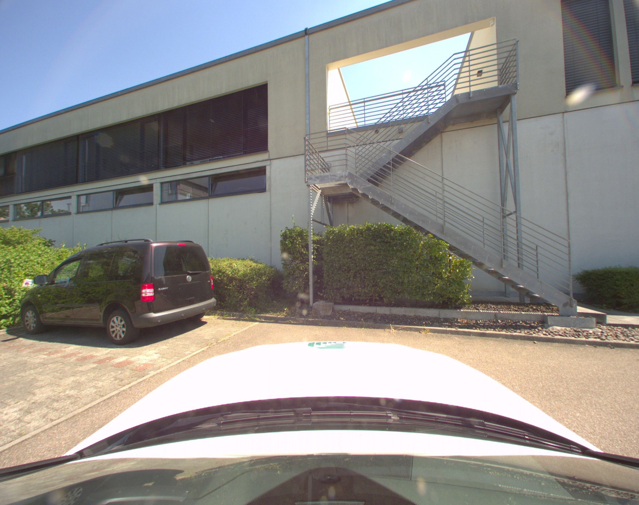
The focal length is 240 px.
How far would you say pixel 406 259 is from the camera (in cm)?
518

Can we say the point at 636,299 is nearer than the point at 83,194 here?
Yes

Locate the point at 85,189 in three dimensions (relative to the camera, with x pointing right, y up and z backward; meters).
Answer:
(-12.03, 3.09, -12.05)

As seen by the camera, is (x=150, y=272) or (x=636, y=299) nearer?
(x=150, y=272)

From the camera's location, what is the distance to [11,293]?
18.7 ft

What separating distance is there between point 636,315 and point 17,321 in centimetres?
1301

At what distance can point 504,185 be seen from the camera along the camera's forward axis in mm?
6330

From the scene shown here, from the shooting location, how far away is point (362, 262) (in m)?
5.45

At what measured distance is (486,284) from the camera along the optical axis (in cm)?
671

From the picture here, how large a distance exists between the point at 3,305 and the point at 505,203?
1245 centimetres

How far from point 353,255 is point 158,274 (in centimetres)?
387

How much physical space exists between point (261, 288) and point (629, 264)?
909 centimetres

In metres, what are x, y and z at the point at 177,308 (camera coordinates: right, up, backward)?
(-2.75, -1.07, -4.49)

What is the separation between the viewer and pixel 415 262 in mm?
5063

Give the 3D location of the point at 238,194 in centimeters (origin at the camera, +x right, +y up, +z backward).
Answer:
(-329, 215, -922)

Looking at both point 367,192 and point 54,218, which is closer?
point 367,192

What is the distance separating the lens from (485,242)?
223 inches

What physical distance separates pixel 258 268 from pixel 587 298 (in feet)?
27.1

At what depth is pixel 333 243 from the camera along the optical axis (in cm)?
567

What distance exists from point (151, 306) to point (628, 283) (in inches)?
370

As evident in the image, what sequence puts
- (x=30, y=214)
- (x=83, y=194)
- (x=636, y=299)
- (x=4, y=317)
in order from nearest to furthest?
(x=636, y=299)
(x=4, y=317)
(x=83, y=194)
(x=30, y=214)

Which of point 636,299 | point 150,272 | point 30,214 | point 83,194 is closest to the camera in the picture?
point 150,272

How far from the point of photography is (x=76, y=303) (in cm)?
456
